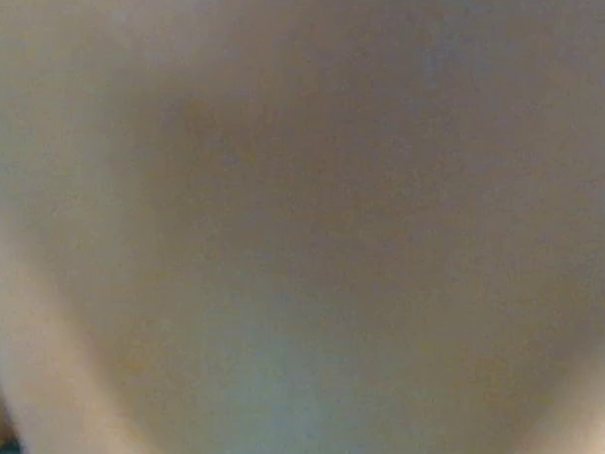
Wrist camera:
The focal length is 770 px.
camera to the point at (x=440, y=175) distance pls
In m, please. Just the number.
=> 0.072
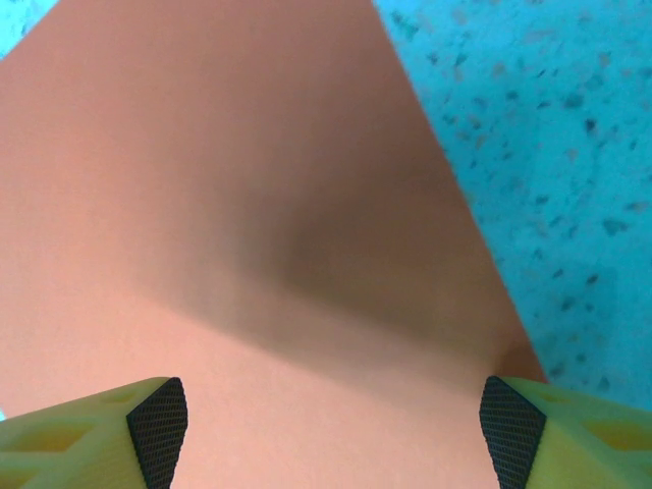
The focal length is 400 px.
camera to the point at (x=541, y=173) distance pls
In m, please. Just the number.
=> 0.082
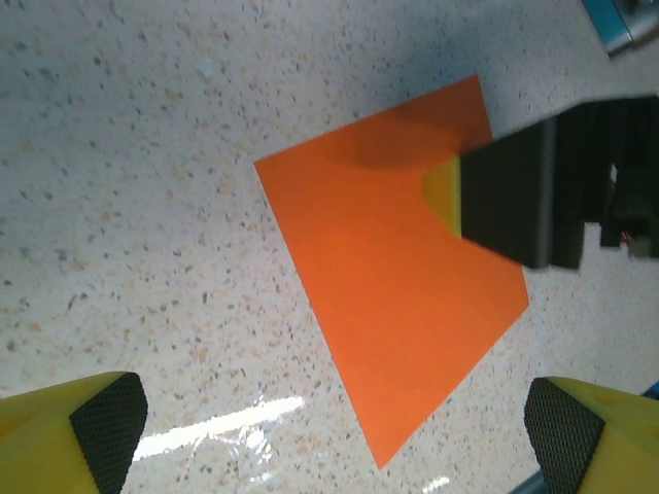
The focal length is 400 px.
camera to the point at (x=137, y=321) distance pls
In m, please. Just the number.
=> 0.155
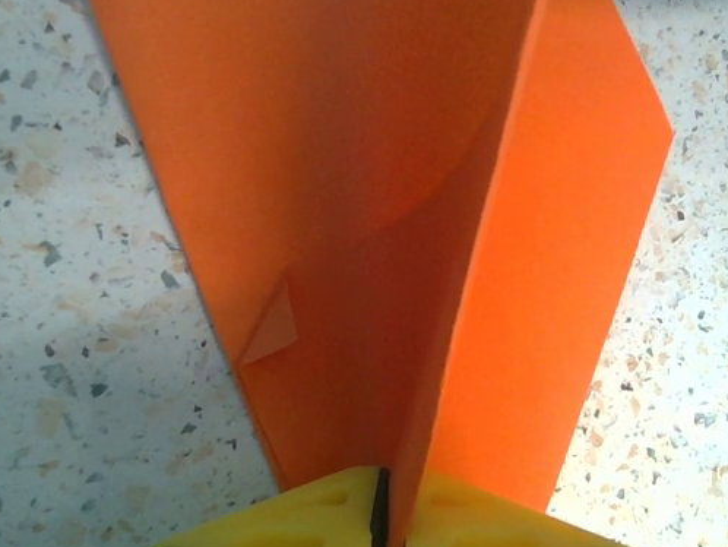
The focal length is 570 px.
camera to the point at (x=120, y=477) distance pls
In m, please. Just the number.
=> 0.084
